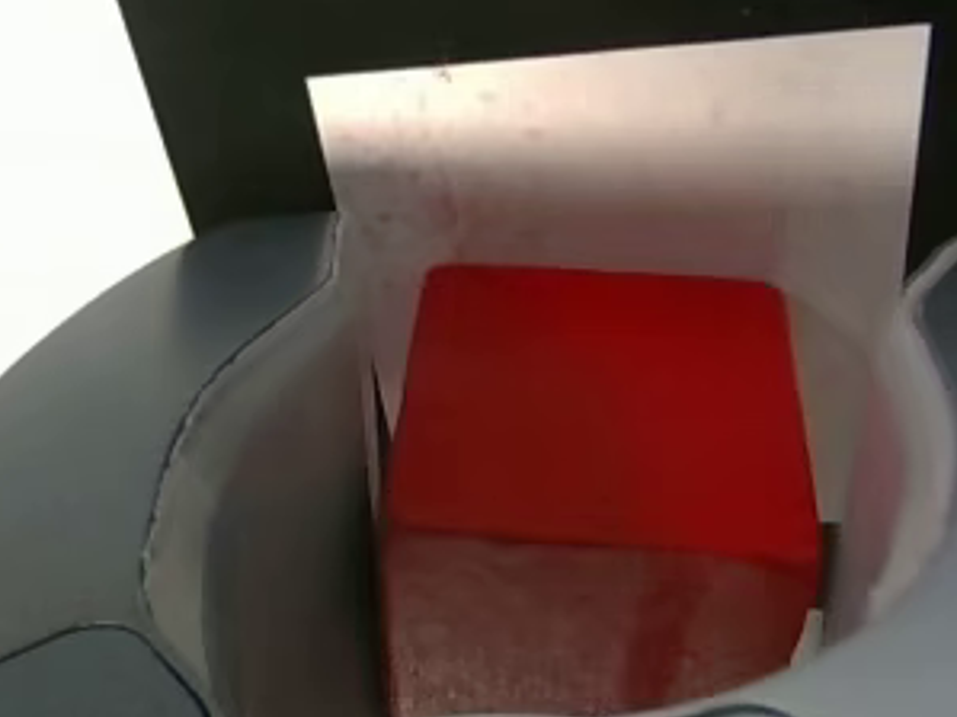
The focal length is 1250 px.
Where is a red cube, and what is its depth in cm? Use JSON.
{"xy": [600, 500], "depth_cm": 11.9}
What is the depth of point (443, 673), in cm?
12.9
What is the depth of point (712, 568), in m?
0.11
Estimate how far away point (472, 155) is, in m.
0.14
